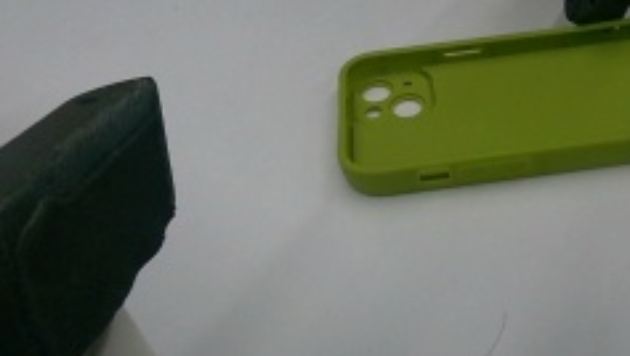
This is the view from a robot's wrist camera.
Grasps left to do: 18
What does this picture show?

A phone case lies with its open side up on a plain pale surface, with a dark gripper finger reaching in from the left.

So how much further back is point 338,126 than point 62,168, then? Report lengths in centimeters. Return JSON.

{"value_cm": 16}

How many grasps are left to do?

There are 18 grasps left to do.

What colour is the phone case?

The phone case is green.

Depth reading at the case at 525,99? Report lengths in centimeters. Return JSON.

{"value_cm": 23}

Compute the depth of point 591,118 in camera coordinates. Report lengths in centimeters. Return JSON.

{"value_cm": 21}

In this picture, how far from the camera is point 285,197? Report lengths in centimeters. Return JSON.

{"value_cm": 23}

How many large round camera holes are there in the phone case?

There are two large round camera holes.

